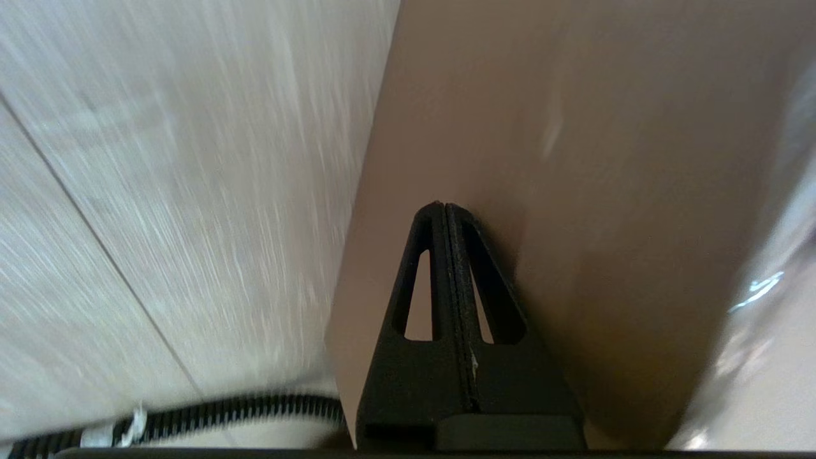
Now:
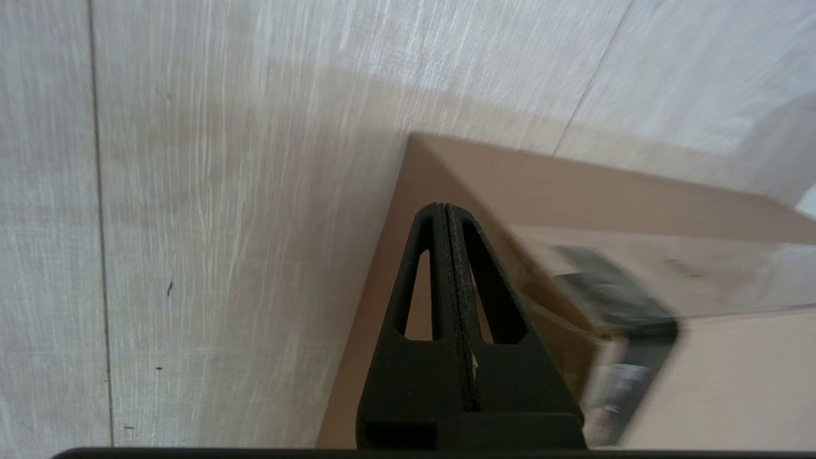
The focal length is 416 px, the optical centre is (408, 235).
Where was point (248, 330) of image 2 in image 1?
[197, 39]
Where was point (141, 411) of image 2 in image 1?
[98, 192]
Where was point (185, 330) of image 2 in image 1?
[90, 39]
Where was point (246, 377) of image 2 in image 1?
[226, 132]
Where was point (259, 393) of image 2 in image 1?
[254, 159]
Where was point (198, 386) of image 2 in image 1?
[161, 149]
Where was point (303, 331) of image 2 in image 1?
[288, 41]
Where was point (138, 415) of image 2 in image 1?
[97, 198]
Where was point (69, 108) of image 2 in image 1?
out of view
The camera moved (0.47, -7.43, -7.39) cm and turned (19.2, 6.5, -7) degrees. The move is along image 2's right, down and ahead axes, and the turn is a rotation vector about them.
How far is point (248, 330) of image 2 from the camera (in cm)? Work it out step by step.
Same point in image 1: (197, 39)
Lens distortion: small
Without the rotation = (197, 39) rotated by (-19.2, -6.5, 7) degrees = (177, 159)
Shift in y = 159 - 330 = -171 px
Pixels from centre = 159 - 235 = -76 px
Depth = (focal length · move down - pixels from centre · move ahead) / shift = (416 · (-7.43) - (-76) · (-7.39)) / (-171) = (-3090.88 - 561.64) / (-171) = -3652.52 / (-171) = 21.4 cm
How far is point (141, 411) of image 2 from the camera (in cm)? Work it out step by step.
Same point in image 1: (98, 192)
Lens distortion: small
Without the rotation = (98, 192) rotated by (-19.2, -6.5, 7) degrees = (15, 290)
Shift in x = 15 - 141 = -126 px
Pixels from centre = 15 - 408 = -393 px
Depth = (focal length · move right - pixels from centre · move ahead) / shift = (416 · 0.47 - (-393) · (-7.39)) / (-126) = (195.52 - 2904.27) / (-126) = -2708.75 / (-126) = 21.5 cm
